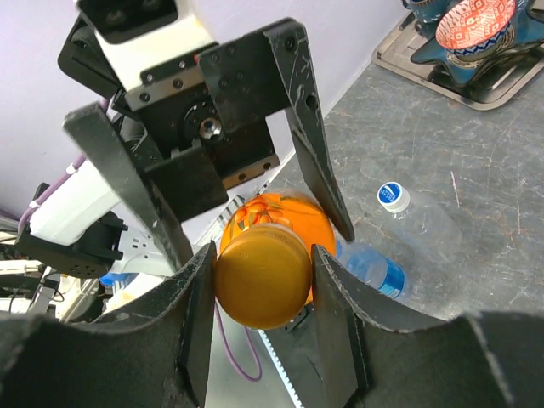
> Can you tell me whether the surface at column 444, row 223 or the surface at column 242, row 172 is closer to the camera? Answer in a sentence.
From the camera's viewpoint, the closer of the surface at column 444, row 223 and the surface at column 242, row 172 is the surface at column 242, row 172.
> How much more depth does the surface at column 87, row 73 have than the surface at column 175, row 165? Answer in a sentence.
The front-to-back separation from the surface at column 175, row 165 back to the surface at column 87, row 73 is 38 mm.
> Given the surface at column 117, row 152 and the surface at column 202, row 104, return the one farther from the camera. Answer in a sentence.
Comparing how far the surface at column 117, row 152 and the surface at column 202, row 104 are from the camera, the farther is the surface at column 202, row 104.
